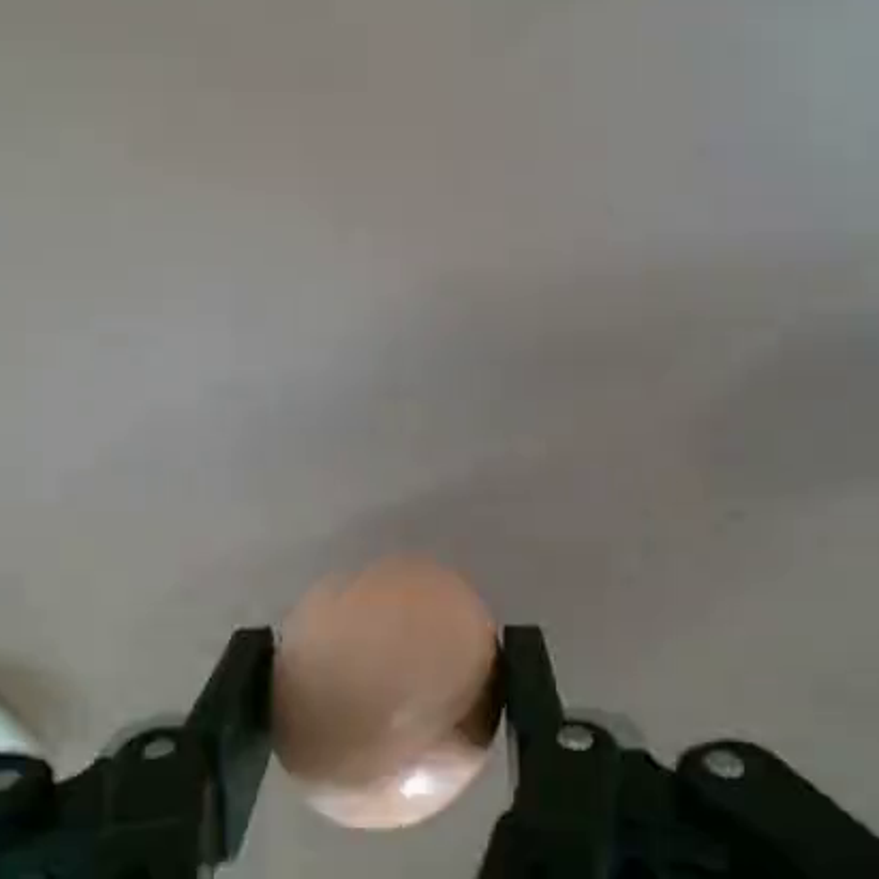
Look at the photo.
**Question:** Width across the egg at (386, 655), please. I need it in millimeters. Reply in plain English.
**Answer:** 35 mm, roughly.

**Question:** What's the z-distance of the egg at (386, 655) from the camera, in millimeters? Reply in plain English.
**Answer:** About 131 mm from the camera.

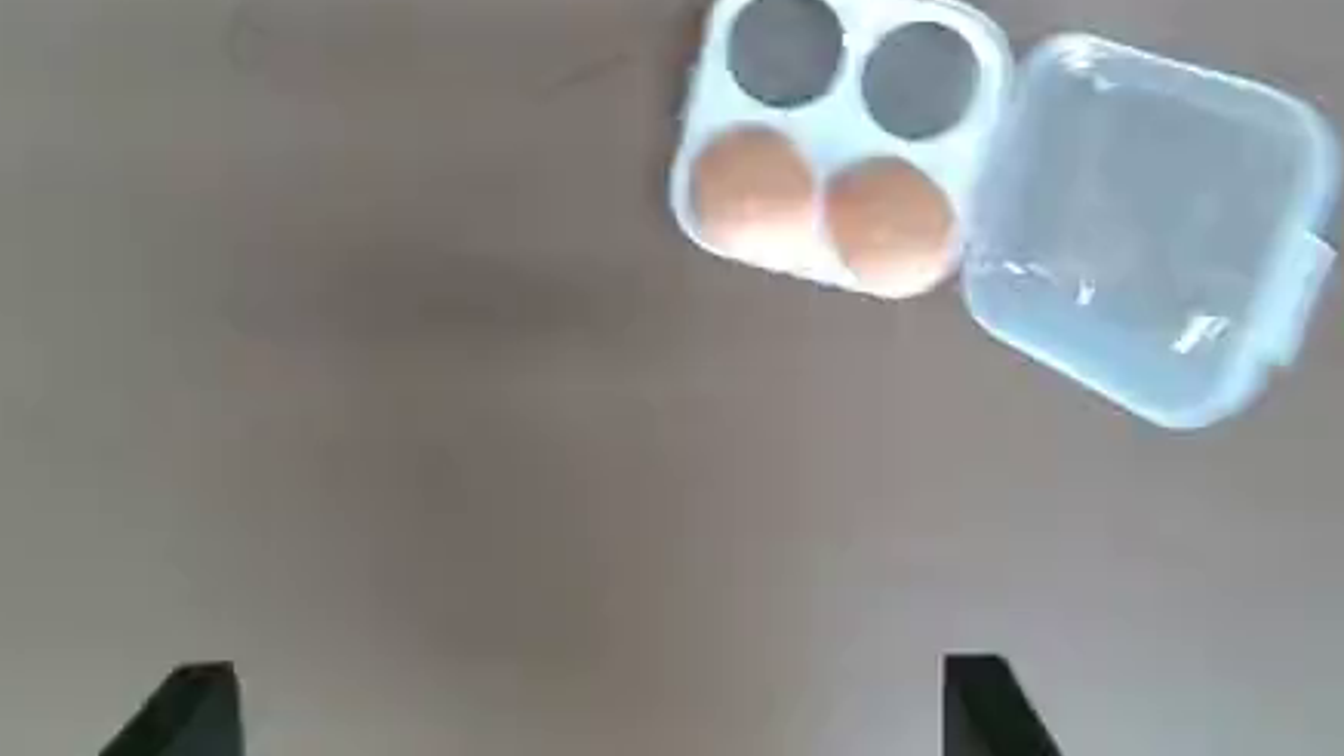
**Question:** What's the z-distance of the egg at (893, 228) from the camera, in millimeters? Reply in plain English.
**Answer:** About 394 mm from the camera.

